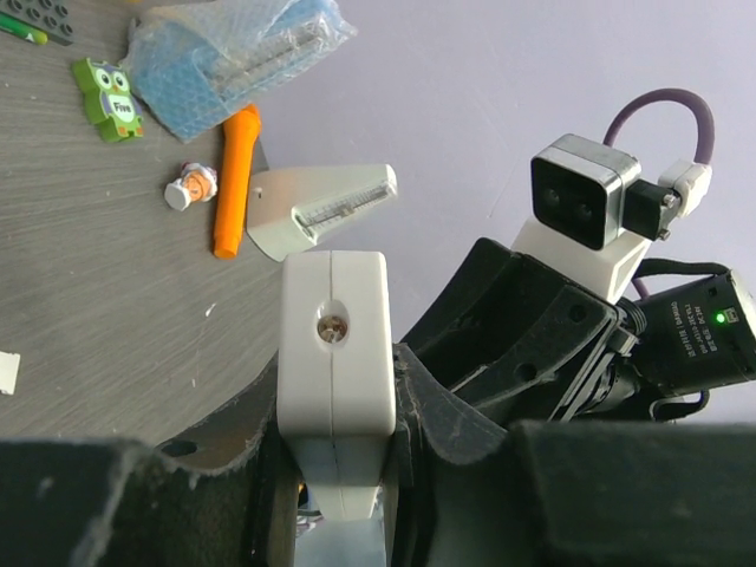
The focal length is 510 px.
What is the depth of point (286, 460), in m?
0.093
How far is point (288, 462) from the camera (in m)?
0.098
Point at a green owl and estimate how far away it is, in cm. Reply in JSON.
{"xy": [113, 112], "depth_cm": 45.5}
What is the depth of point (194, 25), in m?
0.504
